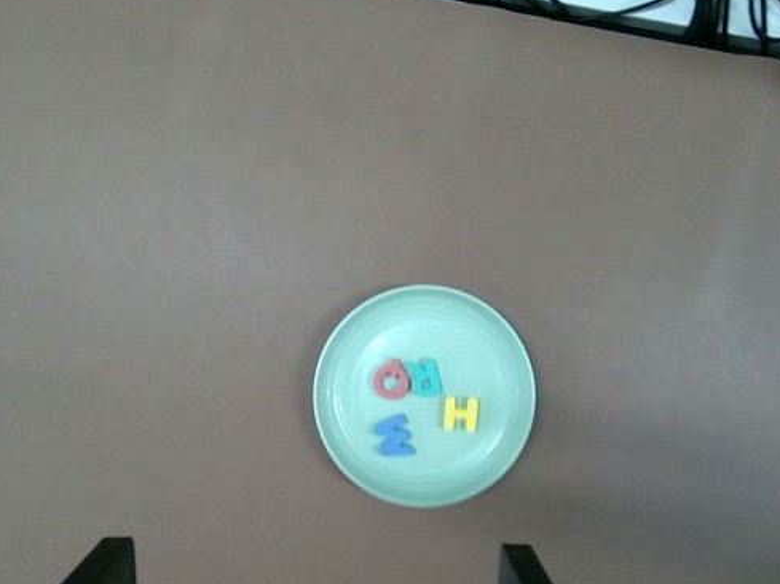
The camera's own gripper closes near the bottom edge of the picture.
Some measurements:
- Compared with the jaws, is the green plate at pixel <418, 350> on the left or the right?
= right
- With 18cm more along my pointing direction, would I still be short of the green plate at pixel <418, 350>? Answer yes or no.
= Yes
